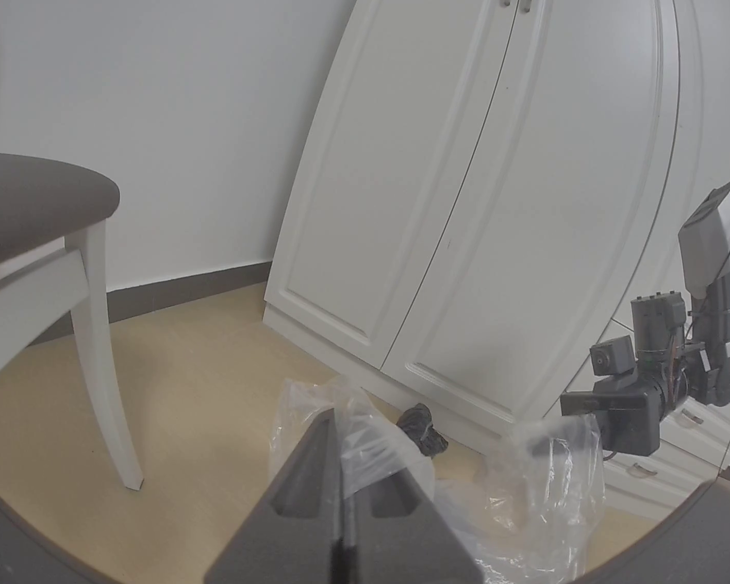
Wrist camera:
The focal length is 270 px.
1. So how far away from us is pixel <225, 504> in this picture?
About 32.3 cm.
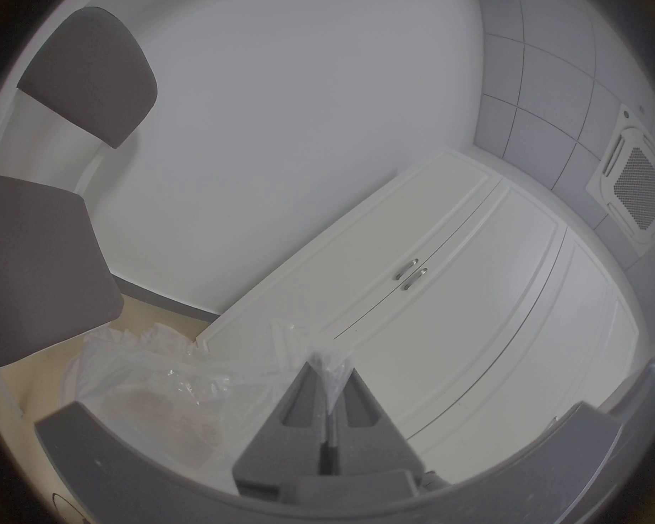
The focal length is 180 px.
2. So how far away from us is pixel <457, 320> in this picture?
About 48.8 cm.
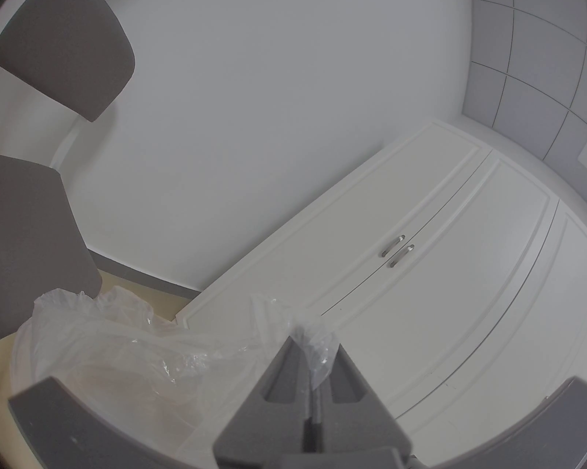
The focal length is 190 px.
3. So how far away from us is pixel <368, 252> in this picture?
About 62.3 cm.
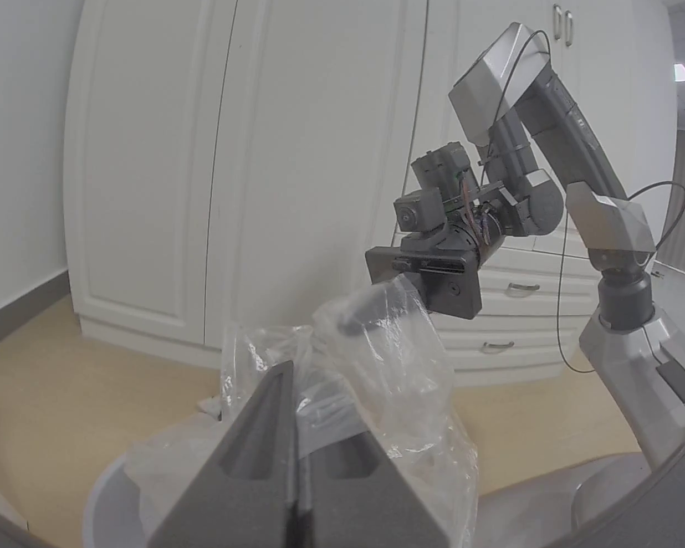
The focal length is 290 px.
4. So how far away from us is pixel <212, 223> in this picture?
About 56.3 cm.
